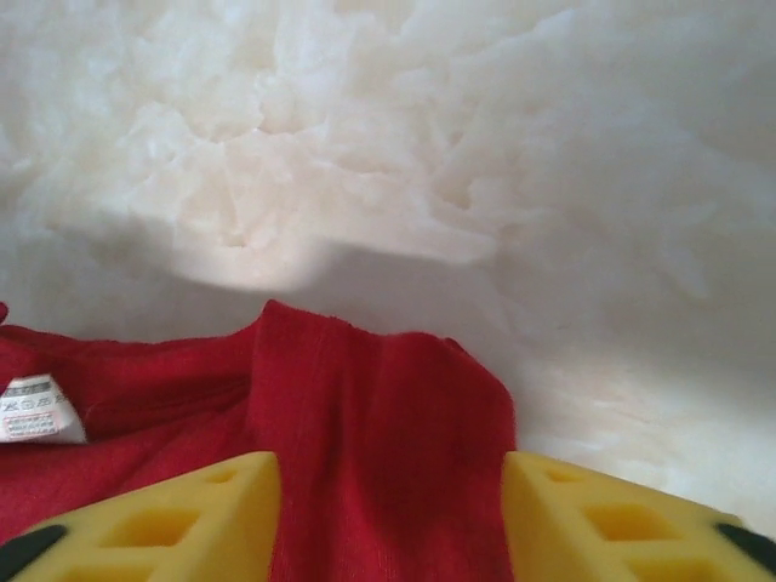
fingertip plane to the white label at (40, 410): 4.4 centimeters
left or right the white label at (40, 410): left
